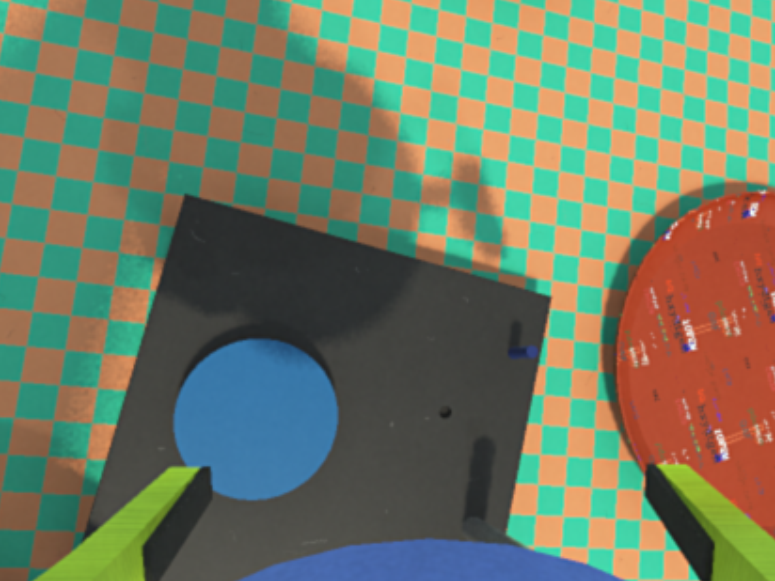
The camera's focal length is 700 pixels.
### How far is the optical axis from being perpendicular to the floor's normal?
Roughly 76°.

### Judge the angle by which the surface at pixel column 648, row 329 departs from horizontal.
Roughly 0°.

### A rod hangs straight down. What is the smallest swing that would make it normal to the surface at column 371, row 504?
Roughly 0°.

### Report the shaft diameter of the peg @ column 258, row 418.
Roughly 5.4 cm.

